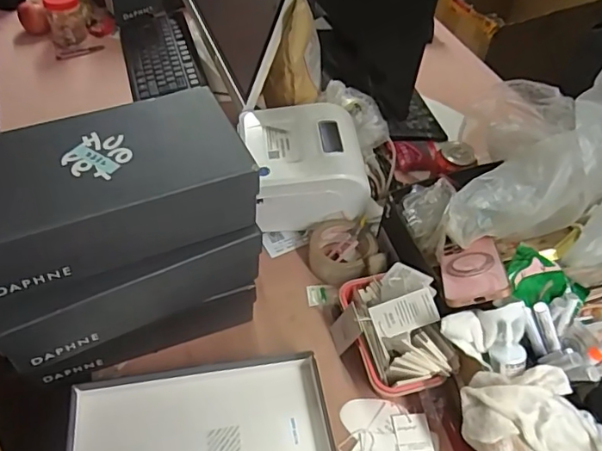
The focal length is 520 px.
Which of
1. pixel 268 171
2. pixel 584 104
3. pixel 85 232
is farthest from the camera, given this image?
pixel 268 171

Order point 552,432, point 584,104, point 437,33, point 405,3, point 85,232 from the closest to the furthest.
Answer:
point 85,232 → point 552,432 → point 584,104 → point 405,3 → point 437,33

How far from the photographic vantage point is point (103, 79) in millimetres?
1110

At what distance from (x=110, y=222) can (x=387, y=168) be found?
1.848ft

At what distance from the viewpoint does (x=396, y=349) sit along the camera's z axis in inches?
25.22

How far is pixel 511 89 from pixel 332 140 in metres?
0.31

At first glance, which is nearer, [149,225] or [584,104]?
[149,225]

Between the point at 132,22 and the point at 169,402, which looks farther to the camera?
the point at 132,22

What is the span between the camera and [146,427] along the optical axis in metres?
0.64

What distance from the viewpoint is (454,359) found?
0.64 m

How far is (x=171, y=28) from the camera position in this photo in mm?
1158

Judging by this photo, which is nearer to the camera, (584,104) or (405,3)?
(584,104)

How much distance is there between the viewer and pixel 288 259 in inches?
32.22

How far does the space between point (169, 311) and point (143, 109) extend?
0.797ft

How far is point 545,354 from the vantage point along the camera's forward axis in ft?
2.04

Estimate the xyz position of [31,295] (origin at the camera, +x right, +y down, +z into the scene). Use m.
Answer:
(-0.276, 0.072, 0.525)

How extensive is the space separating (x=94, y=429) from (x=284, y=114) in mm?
519

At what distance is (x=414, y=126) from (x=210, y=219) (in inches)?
22.08

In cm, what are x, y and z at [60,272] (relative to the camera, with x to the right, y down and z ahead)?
(-24.7, 4.8, 52.8)

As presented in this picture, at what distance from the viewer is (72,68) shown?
107.7cm

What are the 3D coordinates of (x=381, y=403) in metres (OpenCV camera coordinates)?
(0.101, 0.225, 0.675)

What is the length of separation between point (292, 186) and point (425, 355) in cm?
29.0

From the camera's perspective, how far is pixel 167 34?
3.780 ft
